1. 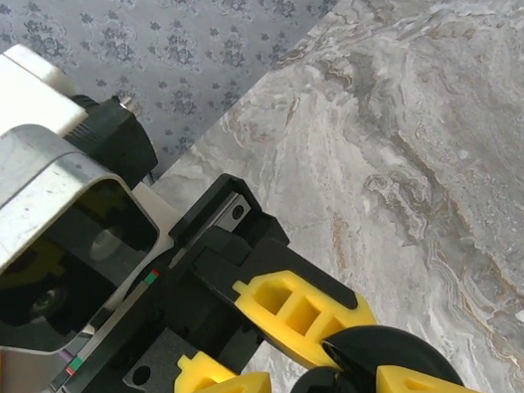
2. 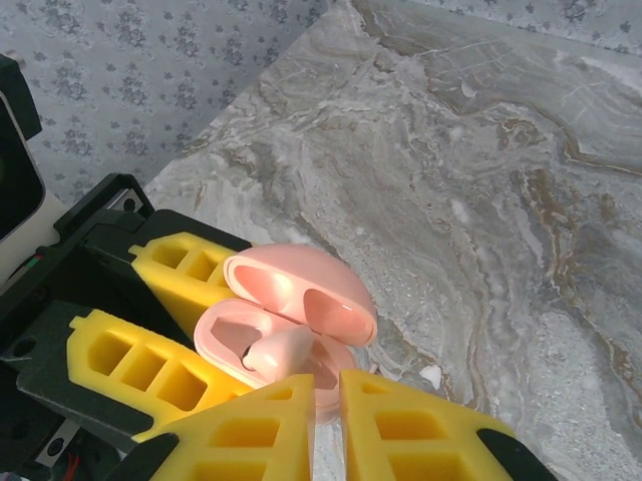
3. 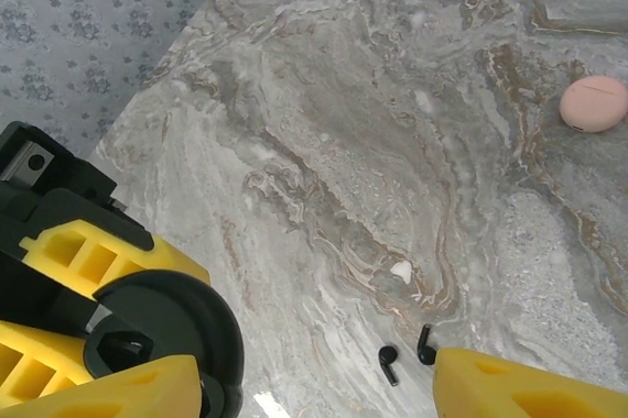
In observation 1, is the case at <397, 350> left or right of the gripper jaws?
right
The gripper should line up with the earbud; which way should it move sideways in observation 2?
left
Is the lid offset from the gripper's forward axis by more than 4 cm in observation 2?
no
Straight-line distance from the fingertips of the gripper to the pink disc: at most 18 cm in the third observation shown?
no
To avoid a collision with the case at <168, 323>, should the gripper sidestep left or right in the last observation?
right
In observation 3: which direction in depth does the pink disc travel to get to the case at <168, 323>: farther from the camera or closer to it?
closer
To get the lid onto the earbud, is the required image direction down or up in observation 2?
down
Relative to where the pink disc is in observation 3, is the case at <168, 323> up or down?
down
